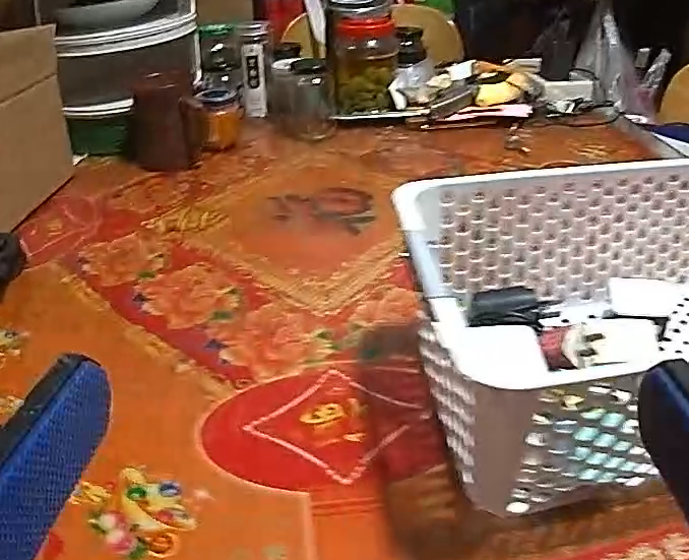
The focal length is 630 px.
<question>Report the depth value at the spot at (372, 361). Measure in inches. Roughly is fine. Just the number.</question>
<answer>18</answer>
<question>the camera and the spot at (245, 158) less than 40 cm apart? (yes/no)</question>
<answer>no</answer>
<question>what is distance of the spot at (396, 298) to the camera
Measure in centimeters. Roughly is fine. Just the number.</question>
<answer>53</answer>
